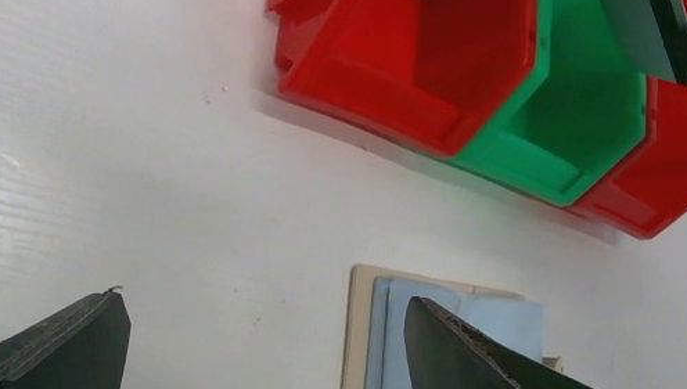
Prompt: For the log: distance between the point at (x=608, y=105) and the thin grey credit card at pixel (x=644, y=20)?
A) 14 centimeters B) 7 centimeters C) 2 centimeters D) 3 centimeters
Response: B

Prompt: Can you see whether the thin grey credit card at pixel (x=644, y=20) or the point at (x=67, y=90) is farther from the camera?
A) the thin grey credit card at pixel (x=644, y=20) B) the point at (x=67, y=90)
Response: A

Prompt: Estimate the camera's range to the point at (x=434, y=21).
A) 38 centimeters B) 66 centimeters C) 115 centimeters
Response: A

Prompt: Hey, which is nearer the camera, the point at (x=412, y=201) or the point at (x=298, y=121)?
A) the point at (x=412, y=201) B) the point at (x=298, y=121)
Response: B

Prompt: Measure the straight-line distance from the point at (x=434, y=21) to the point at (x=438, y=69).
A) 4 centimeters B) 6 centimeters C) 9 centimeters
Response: A

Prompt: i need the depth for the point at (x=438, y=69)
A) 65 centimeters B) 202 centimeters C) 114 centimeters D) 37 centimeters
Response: D

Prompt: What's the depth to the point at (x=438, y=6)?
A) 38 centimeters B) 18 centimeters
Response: A

